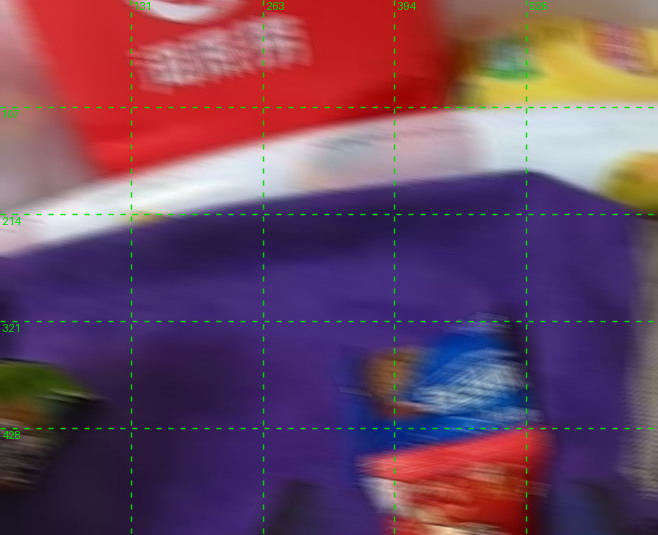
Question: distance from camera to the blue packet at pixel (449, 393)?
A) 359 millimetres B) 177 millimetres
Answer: B)

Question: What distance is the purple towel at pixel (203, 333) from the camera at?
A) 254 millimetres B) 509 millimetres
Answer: A)

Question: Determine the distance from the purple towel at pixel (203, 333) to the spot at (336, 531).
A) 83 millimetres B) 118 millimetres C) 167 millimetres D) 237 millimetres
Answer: B)

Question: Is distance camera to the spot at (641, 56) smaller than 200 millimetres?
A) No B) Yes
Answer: A)

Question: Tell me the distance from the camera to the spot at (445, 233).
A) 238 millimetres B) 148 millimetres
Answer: A)

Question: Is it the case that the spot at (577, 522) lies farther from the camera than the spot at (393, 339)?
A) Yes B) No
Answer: B)

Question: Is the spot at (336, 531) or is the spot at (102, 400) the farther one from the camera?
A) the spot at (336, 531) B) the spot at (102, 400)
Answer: B)

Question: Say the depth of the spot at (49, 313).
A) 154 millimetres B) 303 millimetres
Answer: B)

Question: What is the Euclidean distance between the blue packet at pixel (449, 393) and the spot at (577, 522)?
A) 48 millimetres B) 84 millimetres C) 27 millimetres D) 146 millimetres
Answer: B)

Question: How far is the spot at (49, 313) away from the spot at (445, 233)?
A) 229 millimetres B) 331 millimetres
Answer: A)

